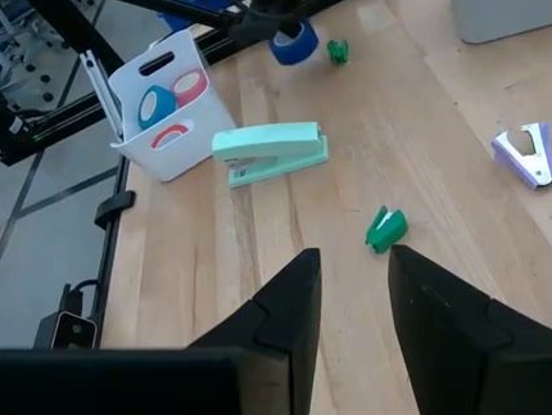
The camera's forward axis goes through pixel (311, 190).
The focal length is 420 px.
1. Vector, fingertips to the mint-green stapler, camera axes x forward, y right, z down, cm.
(32.1, -5.8, -6.0)
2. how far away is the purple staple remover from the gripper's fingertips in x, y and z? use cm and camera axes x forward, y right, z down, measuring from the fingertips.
(22.2, 16.7, -3.8)
